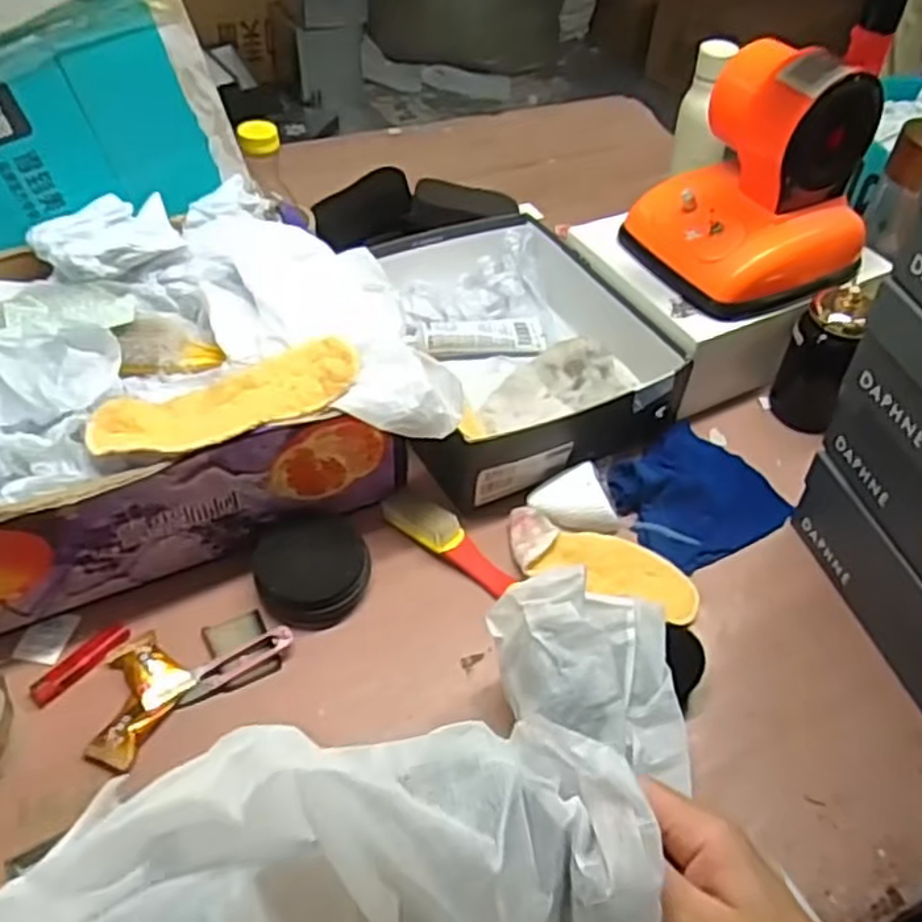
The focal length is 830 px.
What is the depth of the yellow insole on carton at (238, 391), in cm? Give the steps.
Edges: (85, 444), (359, 363)
Physical span ≈ 21.9 cm
Span in pixels = √((359 − 85)² + (444 − 363)²) = 286 px
Depth = focal length × physical span ÷ span in pixels = 830 × 21.9 ÷ 286 = 63.6 cm
